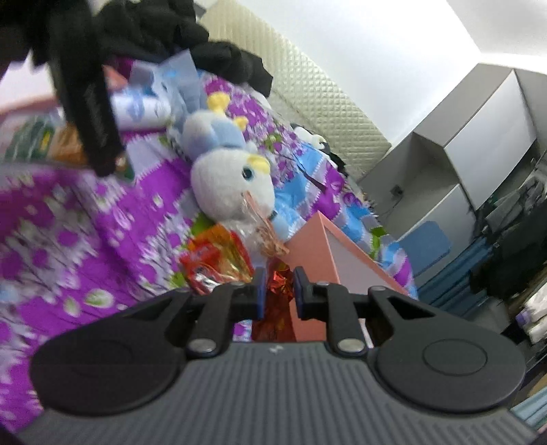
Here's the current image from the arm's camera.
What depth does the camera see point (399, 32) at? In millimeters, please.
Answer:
1576 millimeters
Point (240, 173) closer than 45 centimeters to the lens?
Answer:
Yes
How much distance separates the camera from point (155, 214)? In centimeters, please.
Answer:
29.1 centimeters
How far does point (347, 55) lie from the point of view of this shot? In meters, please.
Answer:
1.698 meters
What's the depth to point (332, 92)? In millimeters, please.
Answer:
1777 millimeters
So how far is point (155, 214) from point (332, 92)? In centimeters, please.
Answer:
184.0 centimeters
